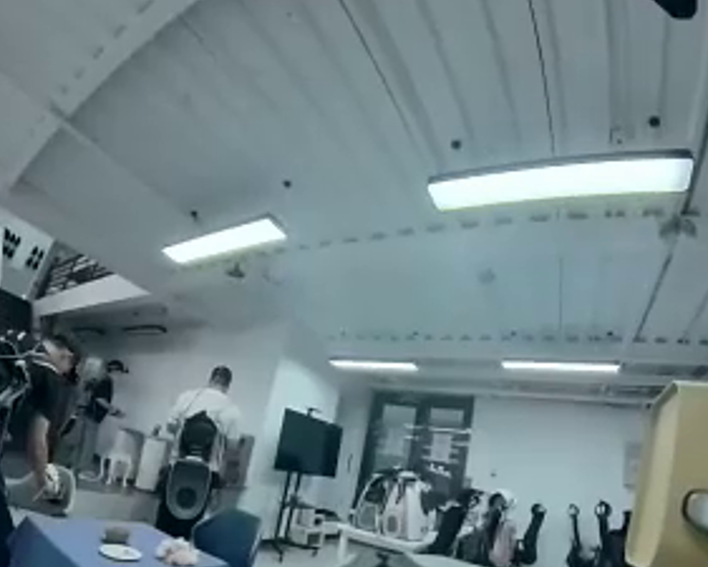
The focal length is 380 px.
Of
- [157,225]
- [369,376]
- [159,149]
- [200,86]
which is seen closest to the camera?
[200,86]

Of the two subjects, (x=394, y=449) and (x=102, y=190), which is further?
(x=394, y=449)

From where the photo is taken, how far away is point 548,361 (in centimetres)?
344.1

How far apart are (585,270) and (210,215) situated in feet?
9.80

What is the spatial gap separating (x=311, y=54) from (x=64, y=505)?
2489 mm

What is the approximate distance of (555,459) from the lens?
429.0 centimetres

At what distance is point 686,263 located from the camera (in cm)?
221.0

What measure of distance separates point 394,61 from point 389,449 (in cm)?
489.4

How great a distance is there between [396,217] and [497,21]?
1464 millimetres

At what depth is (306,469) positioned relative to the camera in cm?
400.7

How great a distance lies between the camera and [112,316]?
18.629ft

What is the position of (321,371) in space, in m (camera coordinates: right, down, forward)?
(-0.455, 1.190, 5.073)

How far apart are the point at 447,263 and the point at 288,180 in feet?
4.51

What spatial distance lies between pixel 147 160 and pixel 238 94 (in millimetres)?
1015

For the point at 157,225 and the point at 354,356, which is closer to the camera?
the point at 157,225

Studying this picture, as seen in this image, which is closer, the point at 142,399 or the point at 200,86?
the point at 200,86

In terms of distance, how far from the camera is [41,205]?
10.391 feet

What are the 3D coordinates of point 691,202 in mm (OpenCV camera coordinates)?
(1959, -577, 1822)

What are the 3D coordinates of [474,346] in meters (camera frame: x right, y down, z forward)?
(1.389, 0.697, 4.197)

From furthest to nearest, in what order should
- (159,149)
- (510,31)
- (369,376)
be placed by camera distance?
(369,376), (159,149), (510,31)

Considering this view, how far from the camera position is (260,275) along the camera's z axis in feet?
11.58

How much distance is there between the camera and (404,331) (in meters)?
4.50

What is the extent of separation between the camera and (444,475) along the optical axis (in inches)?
184.32
